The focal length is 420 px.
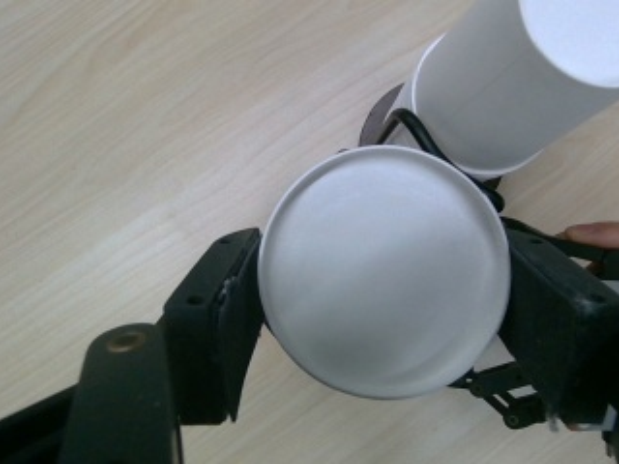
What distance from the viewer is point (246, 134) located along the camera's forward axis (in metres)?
0.314

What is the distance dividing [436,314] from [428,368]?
0.037 ft

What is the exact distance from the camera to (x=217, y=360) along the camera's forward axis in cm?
7.3

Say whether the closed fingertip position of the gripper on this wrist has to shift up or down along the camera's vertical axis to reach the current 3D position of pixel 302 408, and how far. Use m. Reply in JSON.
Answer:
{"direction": "down", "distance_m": 0.123}

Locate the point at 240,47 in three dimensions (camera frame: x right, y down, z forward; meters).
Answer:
(-0.050, -0.137, 0.315)

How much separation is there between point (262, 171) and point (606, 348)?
0.879ft

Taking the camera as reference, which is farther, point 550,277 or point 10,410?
point 10,410

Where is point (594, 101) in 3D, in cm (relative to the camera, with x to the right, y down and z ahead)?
(8.8, -4.0, 12.2)

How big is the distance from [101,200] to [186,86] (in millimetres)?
103

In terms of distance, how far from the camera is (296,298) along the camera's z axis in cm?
9.1

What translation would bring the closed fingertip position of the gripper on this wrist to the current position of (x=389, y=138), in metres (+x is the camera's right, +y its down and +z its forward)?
(0.025, -0.056, 0.104)

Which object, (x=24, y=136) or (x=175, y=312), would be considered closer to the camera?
(x=175, y=312)

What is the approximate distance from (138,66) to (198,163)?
0.083 meters

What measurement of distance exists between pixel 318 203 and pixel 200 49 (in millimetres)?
270

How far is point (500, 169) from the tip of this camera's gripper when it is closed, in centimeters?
11.8

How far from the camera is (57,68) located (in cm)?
31.5

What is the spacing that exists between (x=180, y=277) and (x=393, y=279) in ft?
0.818

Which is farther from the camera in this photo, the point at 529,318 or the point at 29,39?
the point at 29,39

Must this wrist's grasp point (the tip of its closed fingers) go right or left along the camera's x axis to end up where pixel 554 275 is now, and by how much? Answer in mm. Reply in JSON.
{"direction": "right", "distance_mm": 29}

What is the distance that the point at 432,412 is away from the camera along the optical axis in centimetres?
30.7

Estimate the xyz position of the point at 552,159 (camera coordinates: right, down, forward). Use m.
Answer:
(0.187, -0.056, 0.310)

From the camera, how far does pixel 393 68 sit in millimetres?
314

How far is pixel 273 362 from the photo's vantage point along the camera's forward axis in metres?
0.310

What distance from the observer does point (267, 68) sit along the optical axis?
1.032 feet

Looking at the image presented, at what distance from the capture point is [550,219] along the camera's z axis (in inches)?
12.17
